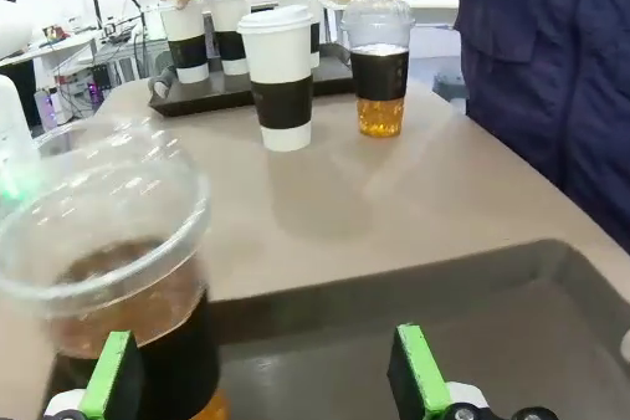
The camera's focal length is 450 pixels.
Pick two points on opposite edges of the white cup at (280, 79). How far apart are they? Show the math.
Physical span ≈ 6.9 cm
Edges: (253, 85), (310, 74)
Span in pixels = √((310 - 253)² + (85 - 74)²) = 58 px
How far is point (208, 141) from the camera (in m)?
0.612
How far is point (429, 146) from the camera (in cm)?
53.0
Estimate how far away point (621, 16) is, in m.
0.319
